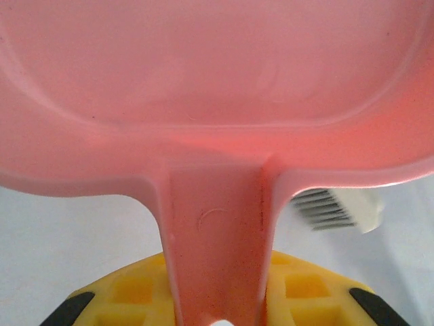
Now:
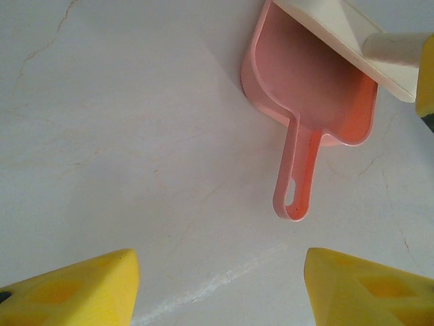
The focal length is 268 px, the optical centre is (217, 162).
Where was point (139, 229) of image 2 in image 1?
out of view
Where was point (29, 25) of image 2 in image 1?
out of view
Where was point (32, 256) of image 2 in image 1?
out of view
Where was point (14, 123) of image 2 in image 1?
out of view
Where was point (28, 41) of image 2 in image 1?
out of view
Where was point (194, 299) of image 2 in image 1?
out of view
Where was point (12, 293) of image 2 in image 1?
on the gripper
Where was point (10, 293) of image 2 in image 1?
on the gripper
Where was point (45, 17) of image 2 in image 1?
out of view
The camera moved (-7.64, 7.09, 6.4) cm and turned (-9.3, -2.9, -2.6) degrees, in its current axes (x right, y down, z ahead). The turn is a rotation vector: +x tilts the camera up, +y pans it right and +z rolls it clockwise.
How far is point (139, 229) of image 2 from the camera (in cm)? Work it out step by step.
Match in image 1: out of view, so can't triangulate
Estimated depth ≈ 19.1 cm
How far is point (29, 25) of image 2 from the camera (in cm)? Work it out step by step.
Match in image 1: out of view, so can't triangulate
Estimated depth ≈ 16.8 cm
